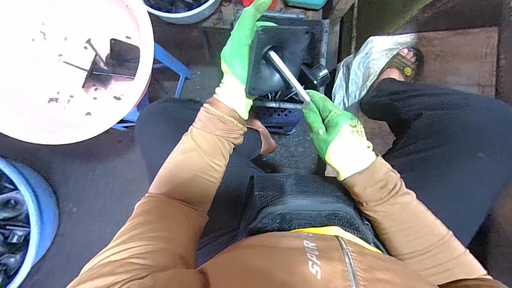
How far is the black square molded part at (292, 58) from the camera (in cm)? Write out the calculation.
Edges: (277, 25), (277, 91)
True size ≈ 9.6 cm
Size in pixels = 91 − 25 = 66 px
Focal length ≈ 220 px
Depth = focal length × true size / size in pixels = 220 × 9.6 / 66 = 32.0 cm
